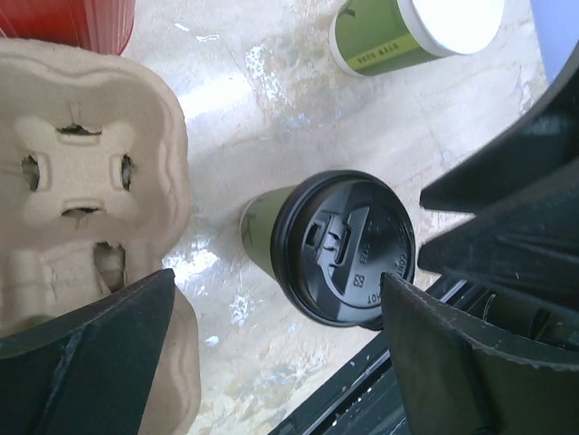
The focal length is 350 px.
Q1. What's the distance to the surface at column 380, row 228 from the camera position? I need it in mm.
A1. about 199 millimetres

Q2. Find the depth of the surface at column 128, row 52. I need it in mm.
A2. about 237 millimetres

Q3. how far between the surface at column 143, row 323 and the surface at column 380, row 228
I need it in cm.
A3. about 13.2 centimetres

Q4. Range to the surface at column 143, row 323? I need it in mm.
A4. about 116 millimetres

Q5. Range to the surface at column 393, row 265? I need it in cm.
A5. about 20.4 centimetres

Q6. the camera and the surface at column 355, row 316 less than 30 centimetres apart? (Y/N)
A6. Y

